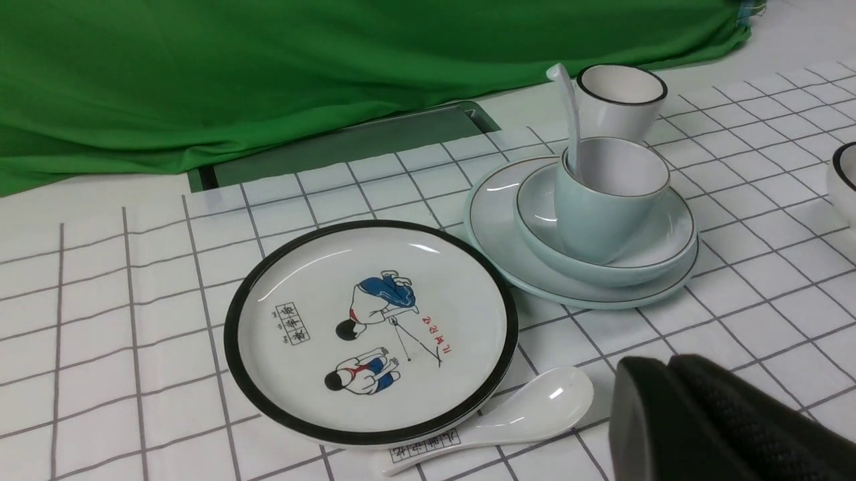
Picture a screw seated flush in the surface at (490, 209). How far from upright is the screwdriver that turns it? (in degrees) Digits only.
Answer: 15
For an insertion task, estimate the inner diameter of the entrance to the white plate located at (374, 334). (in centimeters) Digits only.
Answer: 17.4
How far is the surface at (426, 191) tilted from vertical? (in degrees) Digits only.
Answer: 90
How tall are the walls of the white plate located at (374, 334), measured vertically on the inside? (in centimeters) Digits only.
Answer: 1.7
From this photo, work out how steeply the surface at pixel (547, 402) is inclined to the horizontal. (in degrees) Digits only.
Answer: 29
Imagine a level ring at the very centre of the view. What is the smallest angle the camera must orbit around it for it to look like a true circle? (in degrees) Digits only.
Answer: 48
